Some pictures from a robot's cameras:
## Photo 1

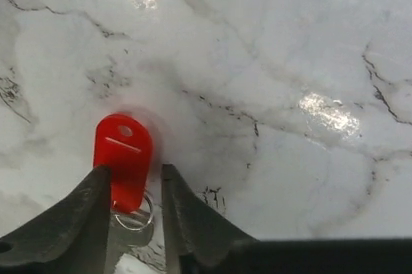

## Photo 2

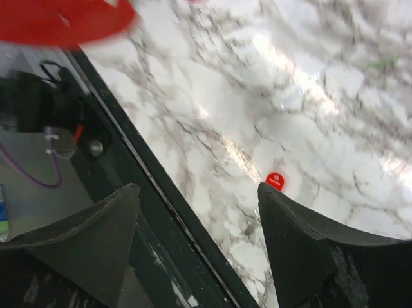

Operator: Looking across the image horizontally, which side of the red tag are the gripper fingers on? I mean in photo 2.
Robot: left
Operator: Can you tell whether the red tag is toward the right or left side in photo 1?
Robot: left
